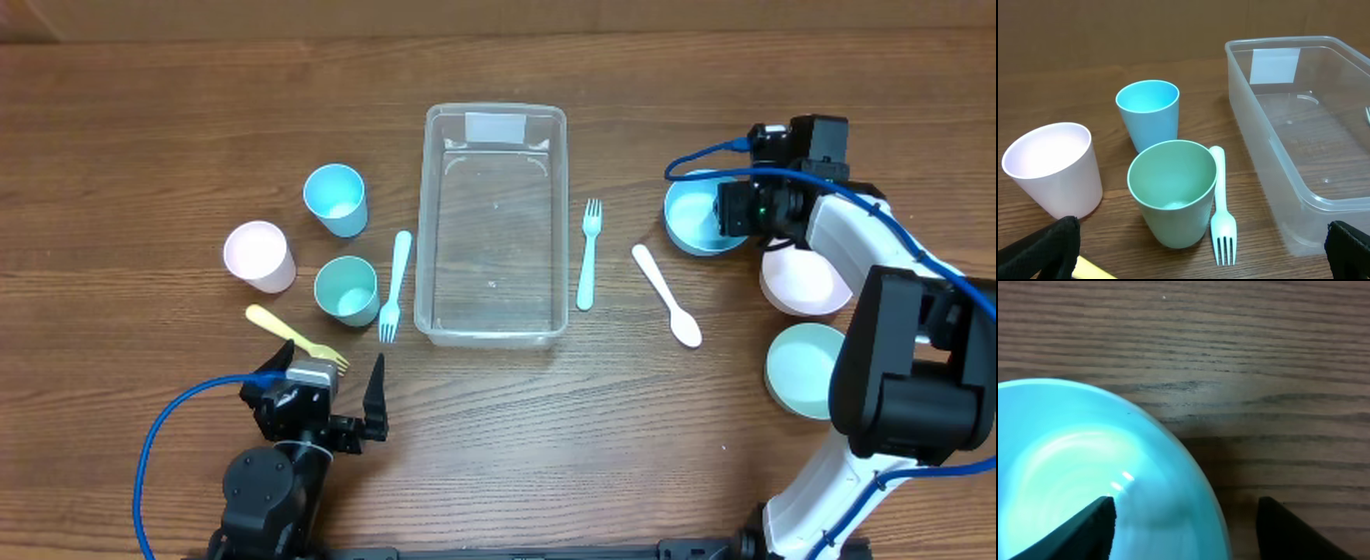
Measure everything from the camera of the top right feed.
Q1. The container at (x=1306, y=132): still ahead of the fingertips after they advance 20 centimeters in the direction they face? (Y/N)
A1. Y

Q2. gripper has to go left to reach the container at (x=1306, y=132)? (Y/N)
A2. N

